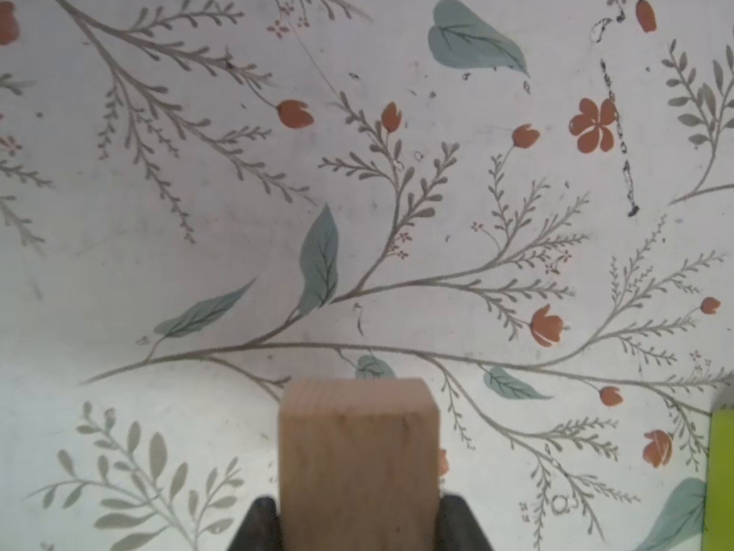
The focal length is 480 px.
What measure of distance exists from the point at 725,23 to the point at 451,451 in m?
0.157

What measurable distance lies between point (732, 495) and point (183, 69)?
20.5cm

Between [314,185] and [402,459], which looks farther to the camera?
[314,185]

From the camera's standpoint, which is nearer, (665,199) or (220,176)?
(220,176)

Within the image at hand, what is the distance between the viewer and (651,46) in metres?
0.150

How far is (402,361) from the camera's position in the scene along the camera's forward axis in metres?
0.145

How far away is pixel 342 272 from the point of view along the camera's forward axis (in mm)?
140

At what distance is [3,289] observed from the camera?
0.126m

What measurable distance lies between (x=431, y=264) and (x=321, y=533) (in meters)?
0.078

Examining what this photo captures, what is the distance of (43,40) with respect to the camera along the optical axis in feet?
0.400

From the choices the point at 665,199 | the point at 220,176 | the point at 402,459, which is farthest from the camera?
the point at 665,199

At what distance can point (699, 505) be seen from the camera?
0.546ft

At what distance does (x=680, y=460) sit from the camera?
0.164 meters

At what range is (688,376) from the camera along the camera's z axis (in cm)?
16.2

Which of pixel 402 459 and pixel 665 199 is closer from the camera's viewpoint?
pixel 402 459

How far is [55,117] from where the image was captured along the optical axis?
0.124 m

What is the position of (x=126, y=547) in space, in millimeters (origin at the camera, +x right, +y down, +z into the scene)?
(-67, 70, 136)

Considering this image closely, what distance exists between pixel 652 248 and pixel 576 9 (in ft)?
0.246

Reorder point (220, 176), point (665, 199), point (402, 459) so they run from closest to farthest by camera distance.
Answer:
1. point (402, 459)
2. point (220, 176)
3. point (665, 199)

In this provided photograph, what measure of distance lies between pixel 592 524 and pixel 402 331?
88 millimetres

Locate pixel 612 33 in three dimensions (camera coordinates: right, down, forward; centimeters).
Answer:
(7.7, -7.2, 14.8)

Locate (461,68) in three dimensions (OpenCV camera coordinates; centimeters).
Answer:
(2.8, -5.8, 14.0)

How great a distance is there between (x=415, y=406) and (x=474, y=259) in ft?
0.225
